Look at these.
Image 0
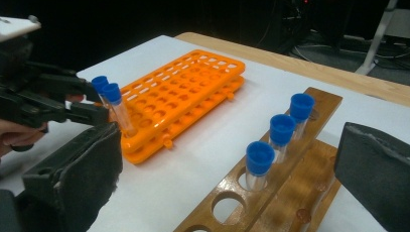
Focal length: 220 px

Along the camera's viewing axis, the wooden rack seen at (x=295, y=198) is 8.5 inches out.
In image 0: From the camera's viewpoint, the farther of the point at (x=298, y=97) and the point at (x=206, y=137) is the point at (x=206, y=137).
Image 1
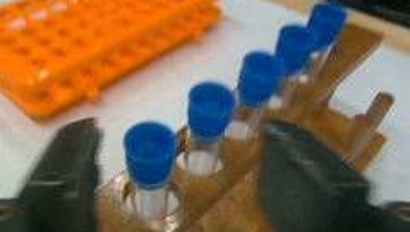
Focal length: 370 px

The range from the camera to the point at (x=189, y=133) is 5.6 inches.
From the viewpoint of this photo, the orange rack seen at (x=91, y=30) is 12.1 inches away.
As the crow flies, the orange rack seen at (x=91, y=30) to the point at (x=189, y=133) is 8.1 inches.
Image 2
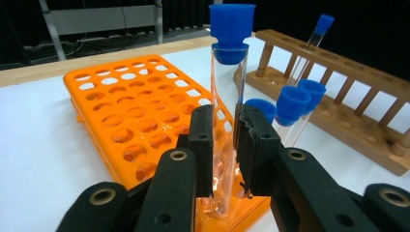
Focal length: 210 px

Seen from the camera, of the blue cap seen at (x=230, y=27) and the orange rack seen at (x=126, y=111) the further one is the orange rack.
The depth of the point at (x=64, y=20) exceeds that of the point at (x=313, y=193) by 51.7 inches.
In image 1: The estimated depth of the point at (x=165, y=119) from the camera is 12.0 inches.
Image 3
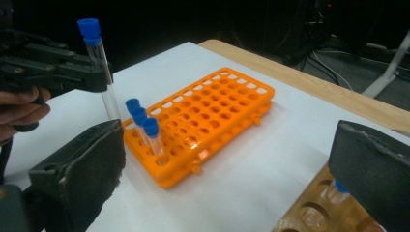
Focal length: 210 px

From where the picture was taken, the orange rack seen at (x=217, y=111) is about 13.2 inches away.
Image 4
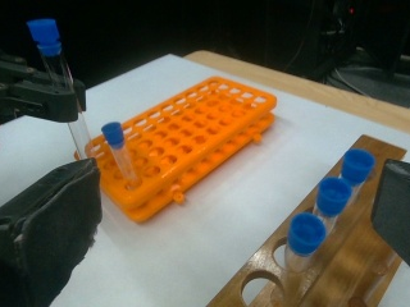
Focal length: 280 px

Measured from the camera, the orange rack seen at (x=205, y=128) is 13.1 inches away.
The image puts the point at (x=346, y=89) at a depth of 66.4 inches.
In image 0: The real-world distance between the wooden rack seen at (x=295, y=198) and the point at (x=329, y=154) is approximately 2.9 inches.
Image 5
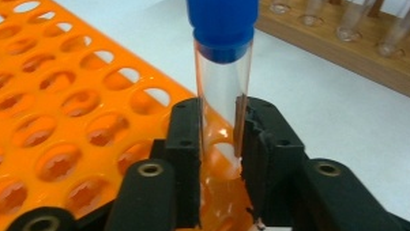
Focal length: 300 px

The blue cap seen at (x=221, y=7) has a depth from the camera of 2.0 inches.
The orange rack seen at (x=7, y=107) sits 5.2 inches from the camera.
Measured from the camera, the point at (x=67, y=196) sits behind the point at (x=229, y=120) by 1.1 inches.
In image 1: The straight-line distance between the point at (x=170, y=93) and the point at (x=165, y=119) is 1.3 inches.
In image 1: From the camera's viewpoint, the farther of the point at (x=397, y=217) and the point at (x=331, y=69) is the point at (x=331, y=69).
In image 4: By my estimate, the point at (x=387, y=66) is 59.6 inches from the camera.
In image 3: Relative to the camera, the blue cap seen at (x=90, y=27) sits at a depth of 7.0 inches.
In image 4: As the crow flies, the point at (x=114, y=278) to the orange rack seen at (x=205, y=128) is 7.2 inches.
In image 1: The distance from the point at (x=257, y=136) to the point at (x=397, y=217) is 4.3 inches.
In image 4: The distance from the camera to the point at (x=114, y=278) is 9.9 inches.
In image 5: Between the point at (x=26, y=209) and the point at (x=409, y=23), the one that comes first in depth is the point at (x=26, y=209).
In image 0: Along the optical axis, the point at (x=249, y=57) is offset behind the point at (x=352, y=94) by 7.2 inches.
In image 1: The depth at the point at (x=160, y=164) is 3.8 inches.
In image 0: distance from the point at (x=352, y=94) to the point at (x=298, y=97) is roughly 10.1 inches
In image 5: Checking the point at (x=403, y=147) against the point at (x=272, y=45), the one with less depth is the point at (x=403, y=147).
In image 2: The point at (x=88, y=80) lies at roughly 9.1 inches from the camera.
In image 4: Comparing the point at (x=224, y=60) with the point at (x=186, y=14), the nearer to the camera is the point at (x=224, y=60).
